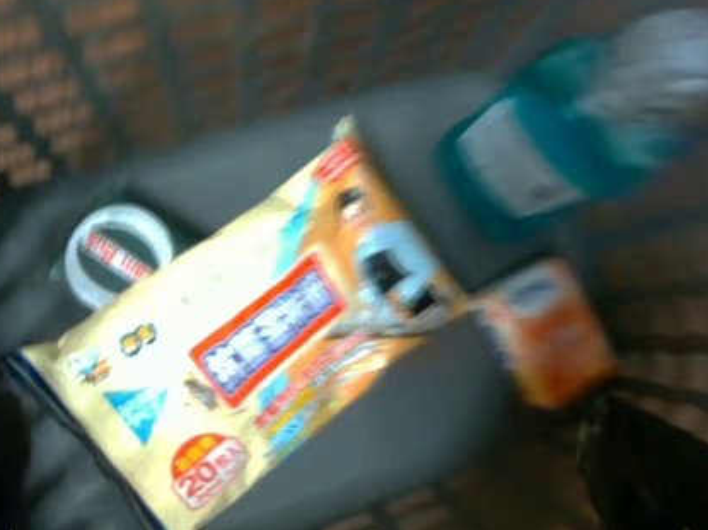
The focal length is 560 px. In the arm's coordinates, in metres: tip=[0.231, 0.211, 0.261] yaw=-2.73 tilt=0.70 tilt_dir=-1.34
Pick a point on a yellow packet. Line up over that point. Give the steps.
Yellow packet: pixel (268, 333)
Spot straight below the gripper: (248, 381)
Error right in the picture ≈ 0.010 m
Error up in the picture ≈ 0.025 m
Picture right, in the arm's axes = (cos(yaw), sin(yaw)) = (cos(-2.73), sin(-2.73)) = (-0.916, -0.400)
Picture up, in the arm's axes = (-sin(yaw), cos(yaw)) = (0.400, -0.916)
Move = error right × picture right + error up × picture up = 0.010 × (-0.916, -0.400) + 0.025 × (0.400, -0.916) = (0.001, -0.027) m
Goal = tip + move = (0.231, 0.211) + (0.001, -0.027) = (0.232, 0.184) m
Distance to move = √(0.001² + (-0.027)²) = 0.027 m
Lined up before moving (within 0.02 m)? 0.027 ≥ 0.02, so no
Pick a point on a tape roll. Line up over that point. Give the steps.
Tape roll: pixel (121, 247)
Spot straight below the gripper: (248, 381)
Error right in the picture ≈ -0.070 m
Error up in the picture ≈ 0.069 m
Picture right, in the arm's axes = (cos(yaw), sin(yaw)) = (cos(-2.73), sin(-2.73)) = (-0.916, -0.400)
Picture up, in the arm's axes = (-sin(yaw), cos(yaw)) = (0.400, -0.916)
Move = error right × picture right + error up × picture up = -0.070 × (-0.916, -0.400) + 0.069 × (0.400, -0.916) = (0.092, -0.035) m
Goal = tip + move = (0.231, 0.211) + (0.092, -0.035) = (0.323, 0.176) m
Distance to move = √(0.092² + (-0.035)²) = 0.098 m
Lined up before moving (within 0.02 m)? 0.098 ≥ 0.02, so no
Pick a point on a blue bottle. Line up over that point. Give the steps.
Blue bottle: pixel (577, 118)
Spot straight below the gripper: (248, 381)
Error right in the picture ≈ 0.128 m
Error up in the picture ≈ 0.111 m
Picture right, in the arm's axes = (cos(yaw), sin(yaw)) = (cos(-2.73), sin(-2.73)) = (-0.916, -0.400)
Picture up, in the arm's axes = (-sin(yaw), cos(yaw)) = (0.400, -0.916)
Move = error right × picture right + error up × picture up = 0.128 × (-0.916, -0.400) + 0.111 × (0.400, -0.916) = (-0.073, -0.153) m
Goal = tip + move = (0.231, 0.211) + (-0.073, -0.153) = (0.158, 0.058) m
Distance to move = √((-0.073)² + (-0.153)²) = 0.170 m
Lined up before moving (within 0.02 m)? 0.170 ≥ 0.02, so no
